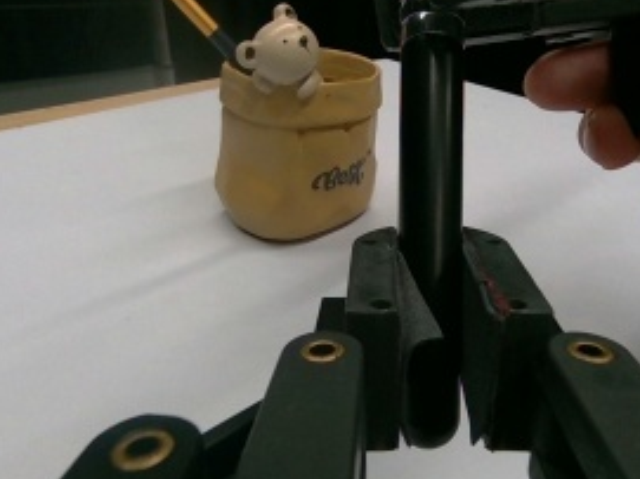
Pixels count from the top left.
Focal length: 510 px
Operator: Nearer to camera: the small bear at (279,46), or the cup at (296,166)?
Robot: The small bear.
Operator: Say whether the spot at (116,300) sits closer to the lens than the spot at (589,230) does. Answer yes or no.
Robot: Yes.
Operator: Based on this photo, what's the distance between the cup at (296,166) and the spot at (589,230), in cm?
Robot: 16.9 cm.
